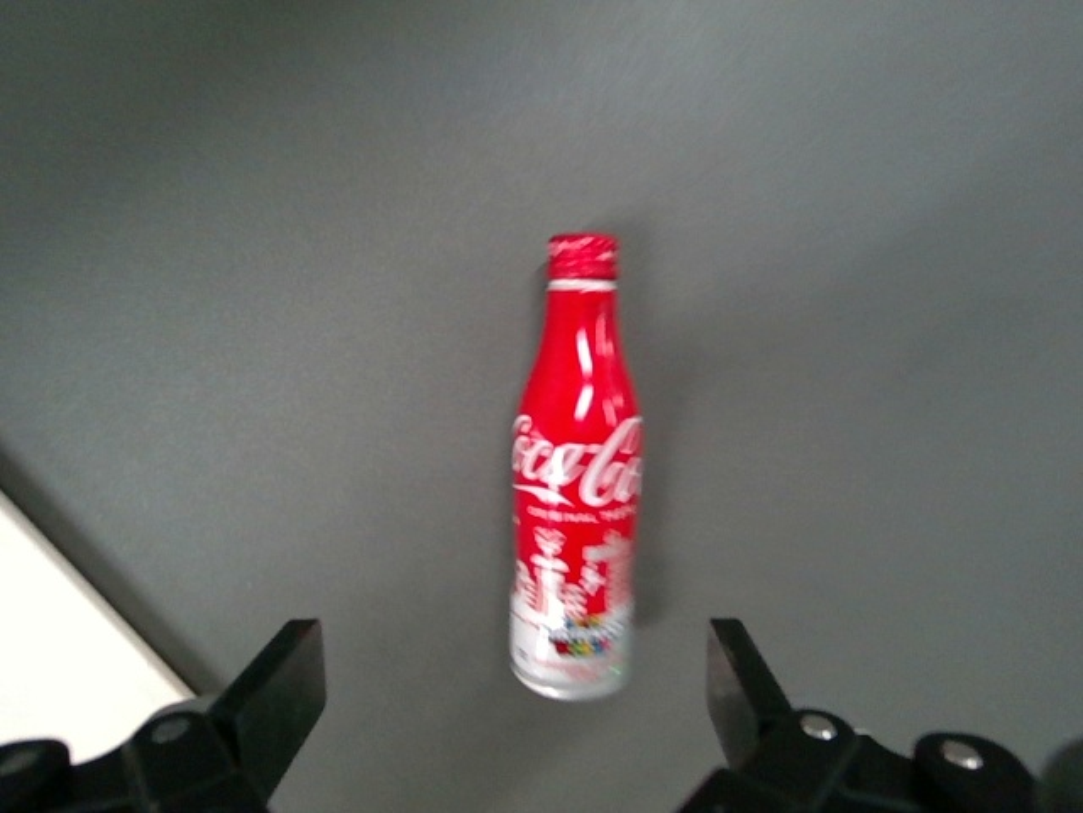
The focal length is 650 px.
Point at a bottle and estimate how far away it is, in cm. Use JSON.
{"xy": [577, 431], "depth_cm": 24.4}
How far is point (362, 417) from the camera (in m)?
0.293
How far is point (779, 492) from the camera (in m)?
0.306
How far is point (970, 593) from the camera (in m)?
0.319
